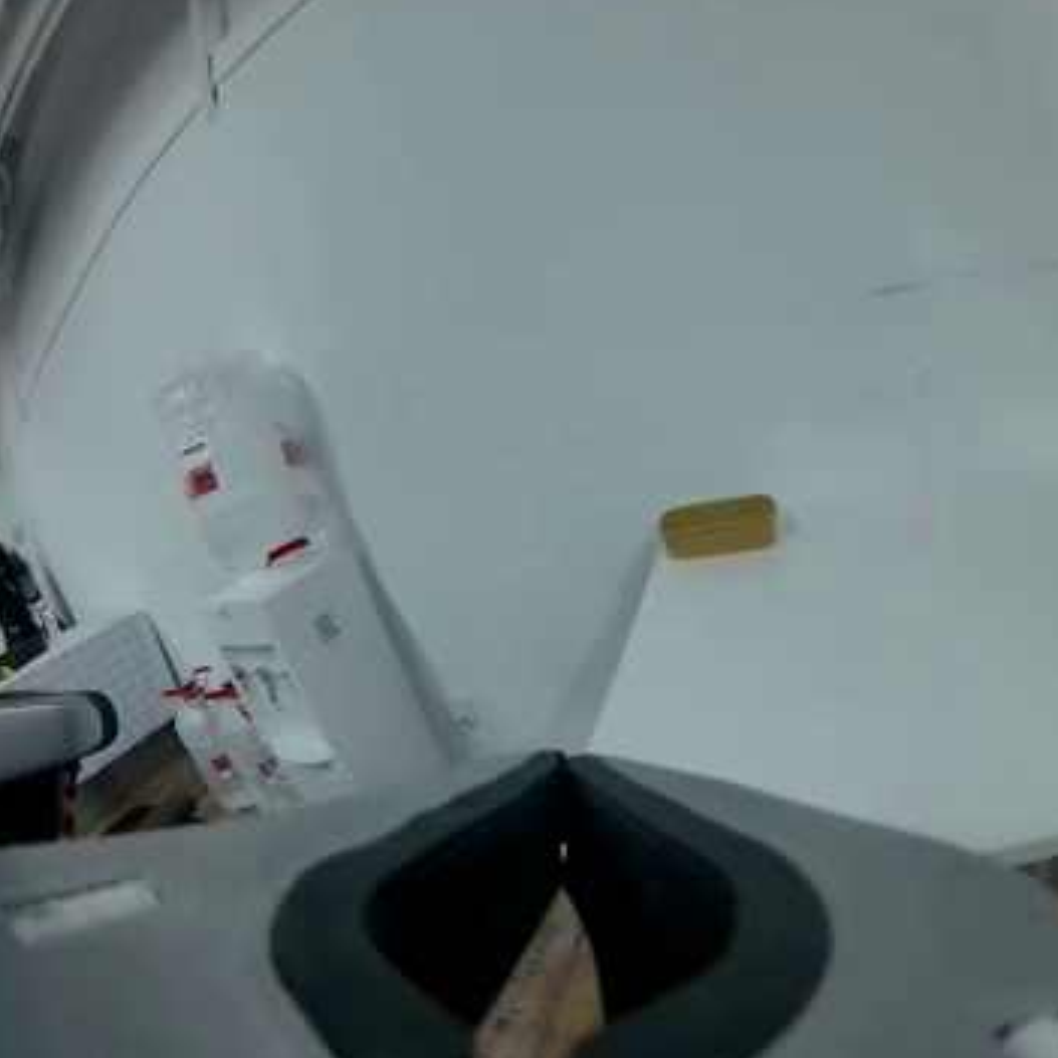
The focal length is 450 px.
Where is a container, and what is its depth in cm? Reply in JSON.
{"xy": [715, 529], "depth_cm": 62.1}
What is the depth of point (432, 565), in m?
1.016
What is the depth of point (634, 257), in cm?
67.6
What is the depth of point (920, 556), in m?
0.451
